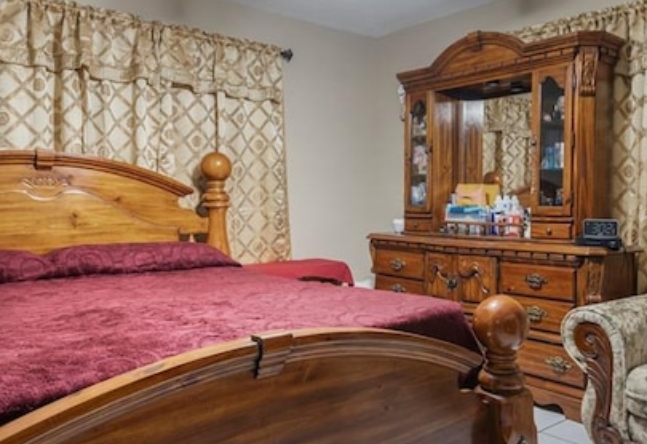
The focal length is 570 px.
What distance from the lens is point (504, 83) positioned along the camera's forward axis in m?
3.33

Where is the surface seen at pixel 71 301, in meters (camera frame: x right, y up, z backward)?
(-0.83, -0.26, -1.98)

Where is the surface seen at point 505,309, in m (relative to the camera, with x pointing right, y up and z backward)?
(0.56, -0.27, -1.69)

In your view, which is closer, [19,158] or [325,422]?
[325,422]

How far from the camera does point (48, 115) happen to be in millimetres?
3103

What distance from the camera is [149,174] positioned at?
10.9 feet

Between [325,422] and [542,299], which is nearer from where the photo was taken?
[325,422]

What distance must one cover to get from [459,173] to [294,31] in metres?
1.57

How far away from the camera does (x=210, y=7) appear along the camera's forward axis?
3.74 meters

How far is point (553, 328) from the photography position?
2.72 metres

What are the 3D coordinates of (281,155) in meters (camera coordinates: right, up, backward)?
(-0.27, 0.45, -3.91)

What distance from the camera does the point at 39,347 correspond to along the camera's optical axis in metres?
1.31

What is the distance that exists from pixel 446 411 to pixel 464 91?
2420mm

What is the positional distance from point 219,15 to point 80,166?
138 cm

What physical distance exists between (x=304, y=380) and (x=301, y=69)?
10.3 feet

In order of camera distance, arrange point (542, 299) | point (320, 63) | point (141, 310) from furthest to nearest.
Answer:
1. point (320, 63)
2. point (542, 299)
3. point (141, 310)

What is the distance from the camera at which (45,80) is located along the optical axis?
3.09 metres

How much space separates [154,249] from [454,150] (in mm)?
1961

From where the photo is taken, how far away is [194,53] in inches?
141

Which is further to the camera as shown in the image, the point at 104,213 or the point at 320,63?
the point at 320,63

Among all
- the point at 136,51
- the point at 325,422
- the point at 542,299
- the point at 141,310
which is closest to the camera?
the point at 325,422

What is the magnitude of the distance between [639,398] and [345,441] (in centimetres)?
126

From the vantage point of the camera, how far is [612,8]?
2.97m
